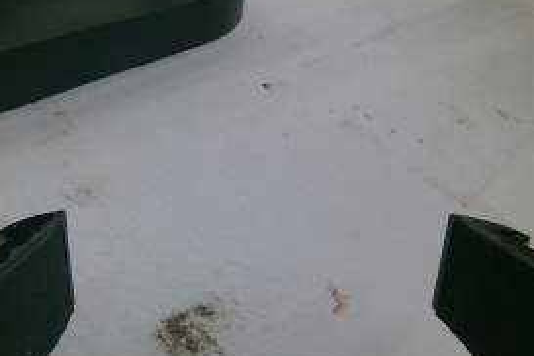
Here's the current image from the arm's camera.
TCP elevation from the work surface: 5 centimetres
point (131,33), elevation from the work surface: 2 centimetres
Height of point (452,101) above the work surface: 0 centimetres
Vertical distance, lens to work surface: 13 centimetres
